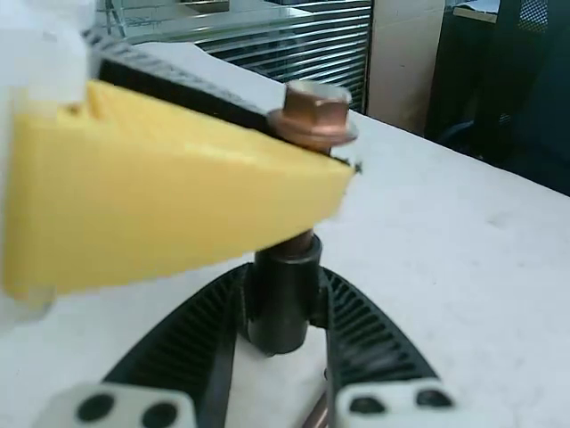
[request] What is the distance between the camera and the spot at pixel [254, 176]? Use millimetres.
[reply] 77 millimetres
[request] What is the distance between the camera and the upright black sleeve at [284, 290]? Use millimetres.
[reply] 117 millimetres
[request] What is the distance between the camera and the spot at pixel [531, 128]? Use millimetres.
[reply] 538 millimetres
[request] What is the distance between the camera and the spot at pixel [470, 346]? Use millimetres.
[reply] 235 millimetres
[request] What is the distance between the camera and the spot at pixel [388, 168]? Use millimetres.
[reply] 393 millimetres
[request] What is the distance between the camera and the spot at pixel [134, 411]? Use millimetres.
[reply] 70 millimetres
